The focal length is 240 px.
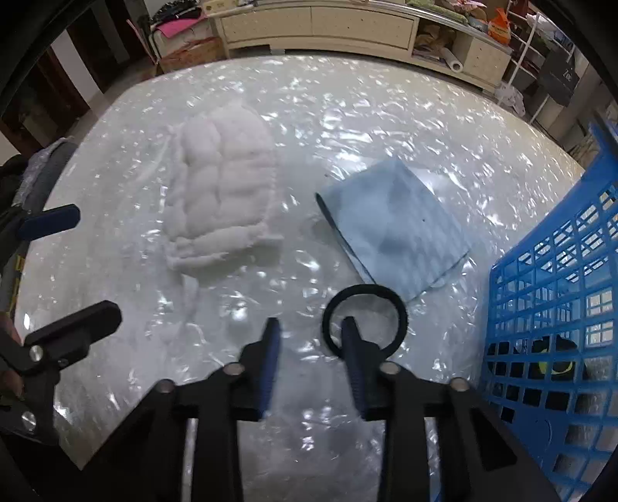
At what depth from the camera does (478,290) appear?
12.7 cm

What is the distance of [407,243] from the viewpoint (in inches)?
5.23

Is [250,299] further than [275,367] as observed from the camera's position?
Yes

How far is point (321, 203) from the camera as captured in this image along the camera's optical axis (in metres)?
0.14

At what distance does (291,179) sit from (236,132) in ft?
0.19

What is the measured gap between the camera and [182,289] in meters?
0.14

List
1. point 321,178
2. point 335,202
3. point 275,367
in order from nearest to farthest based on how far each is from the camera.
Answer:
point 275,367
point 335,202
point 321,178

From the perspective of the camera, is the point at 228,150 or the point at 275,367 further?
the point at 228,150

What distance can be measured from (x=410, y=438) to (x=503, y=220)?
0.18 meters

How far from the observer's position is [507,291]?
10.9cm

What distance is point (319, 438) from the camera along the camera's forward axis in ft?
0.35

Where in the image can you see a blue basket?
(560, 309)

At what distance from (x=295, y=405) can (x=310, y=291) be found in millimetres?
66

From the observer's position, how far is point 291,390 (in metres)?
0.12

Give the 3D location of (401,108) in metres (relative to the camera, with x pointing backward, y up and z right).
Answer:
(-0.187, 0.153, 0.090)

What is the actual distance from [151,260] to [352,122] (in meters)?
0.20

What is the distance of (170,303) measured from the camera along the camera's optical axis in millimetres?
135

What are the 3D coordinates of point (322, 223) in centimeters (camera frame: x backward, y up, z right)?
(-14.7, 2.4, 0.7)

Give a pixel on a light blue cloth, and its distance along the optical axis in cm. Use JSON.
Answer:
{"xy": [390, 228], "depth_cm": 13.5}

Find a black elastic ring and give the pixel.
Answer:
(365, 289)
